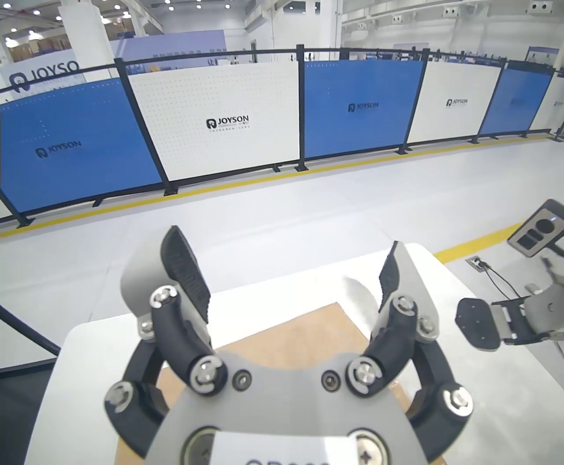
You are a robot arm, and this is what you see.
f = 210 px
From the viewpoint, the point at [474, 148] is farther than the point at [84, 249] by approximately 1.29 m.
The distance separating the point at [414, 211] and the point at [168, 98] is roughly 2.34 m.
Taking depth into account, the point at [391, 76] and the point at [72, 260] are 3.38 m apart.
